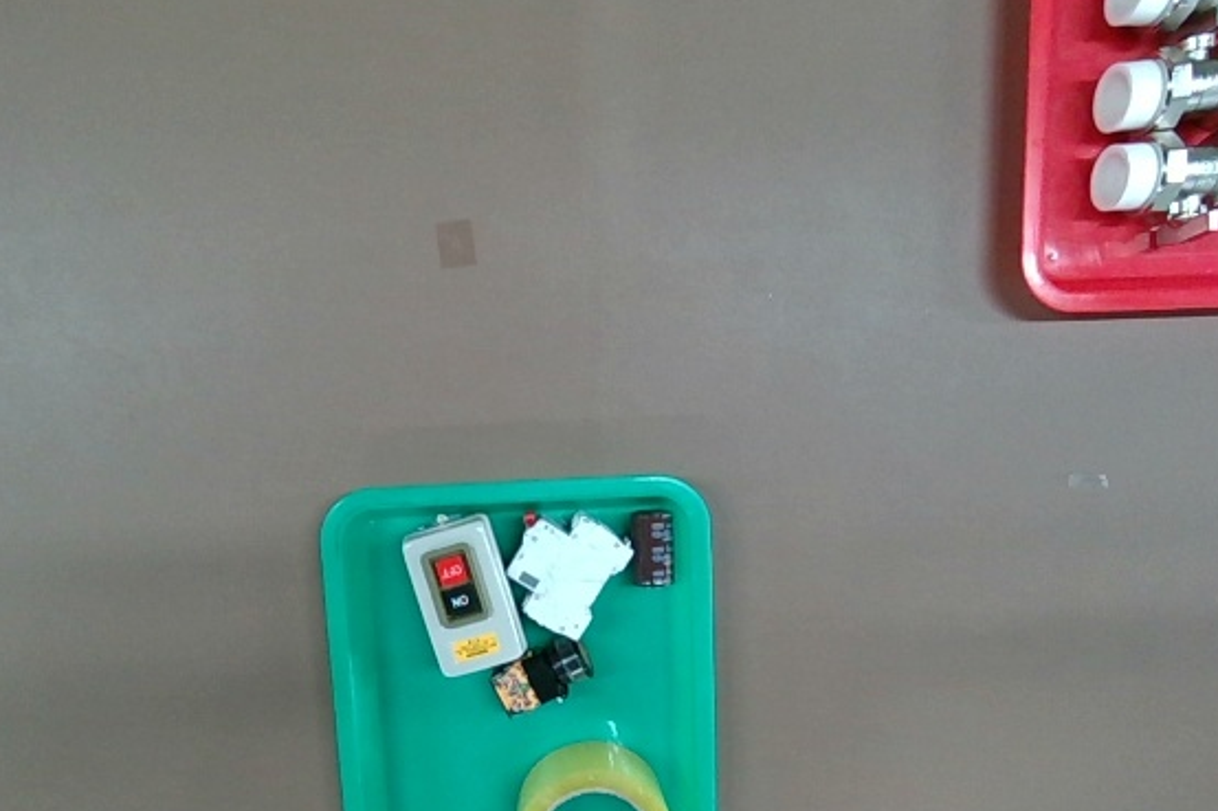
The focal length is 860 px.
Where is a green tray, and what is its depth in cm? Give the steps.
Position in the image: (436, 761)
Edge pixels: (338, 716), (713, 699)
Apparent size = √((713 − 338)² + (716 − 699)²) = 375 px
True size ≈ 26.1 cm
Distance from the camera = focal length × true size / apparent size = 860 × 26.1 / 375 = 59.9 cm
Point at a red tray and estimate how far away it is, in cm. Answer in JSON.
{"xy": [1084, 267], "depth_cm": 57.7}
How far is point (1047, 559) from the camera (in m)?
0.611
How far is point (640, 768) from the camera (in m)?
0.609
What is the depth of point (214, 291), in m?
0.570
